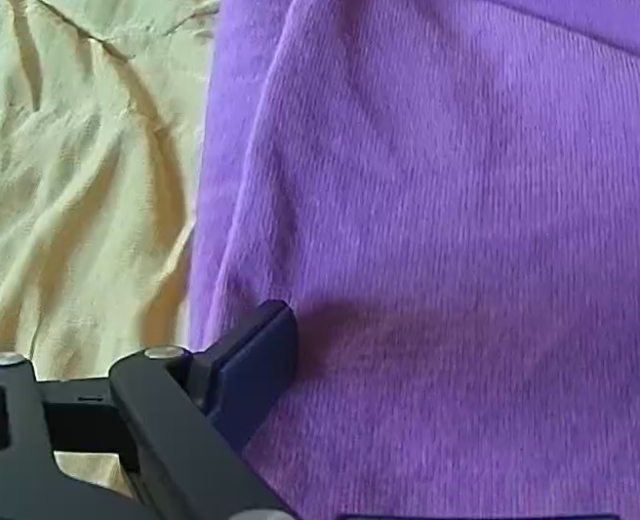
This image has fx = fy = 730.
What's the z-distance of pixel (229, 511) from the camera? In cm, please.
7.0 cm
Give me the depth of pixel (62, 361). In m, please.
0.178 m
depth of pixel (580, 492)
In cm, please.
14.0 cm
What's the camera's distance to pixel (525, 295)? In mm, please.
159 mm
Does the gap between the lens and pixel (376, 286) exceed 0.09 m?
Yes
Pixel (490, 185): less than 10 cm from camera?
No
